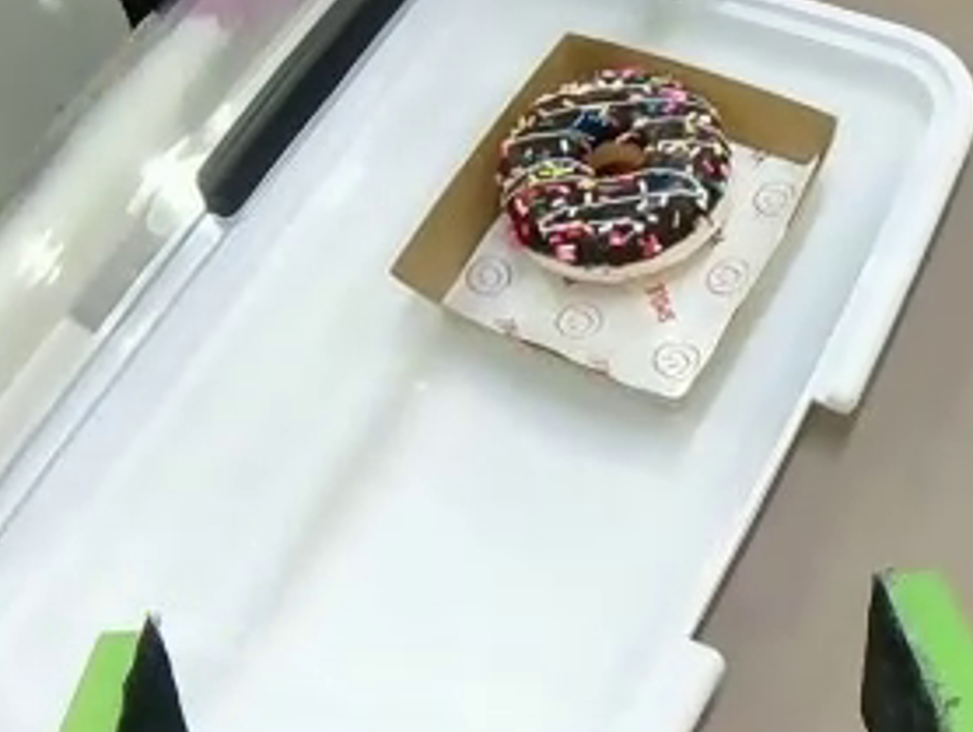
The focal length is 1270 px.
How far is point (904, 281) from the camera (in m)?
0.46
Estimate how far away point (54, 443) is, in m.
0.30
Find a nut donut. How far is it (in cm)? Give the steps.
Position in the image: (614, 162)
Opposite edges: (510, 219), (721, 134)
Size in the image = √((721 - 510)² + (219 - 134)²) = 227 px
Actual size ≈ 8.9 cm
Depth = focal length · actual size / size in the image = 1270 · 8.9 / 227 = 49.8 cm
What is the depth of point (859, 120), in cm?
51.7
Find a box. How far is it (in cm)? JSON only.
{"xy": [645, 330], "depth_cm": 47.6}
